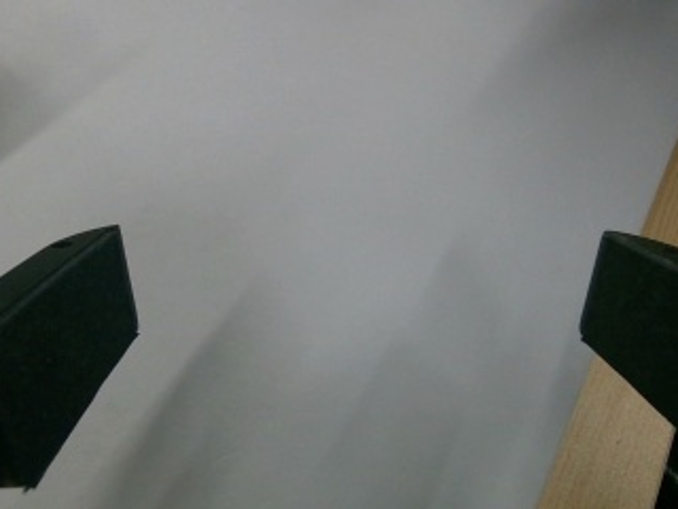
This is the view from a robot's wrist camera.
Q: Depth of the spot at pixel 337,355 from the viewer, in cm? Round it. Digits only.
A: 12
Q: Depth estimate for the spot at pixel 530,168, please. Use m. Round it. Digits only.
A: 0.16
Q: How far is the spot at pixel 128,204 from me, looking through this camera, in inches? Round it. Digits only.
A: 6
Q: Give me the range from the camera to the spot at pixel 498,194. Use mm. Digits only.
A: 156
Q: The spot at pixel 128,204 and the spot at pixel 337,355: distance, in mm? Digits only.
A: 82
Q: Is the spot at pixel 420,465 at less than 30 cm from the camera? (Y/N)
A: Y
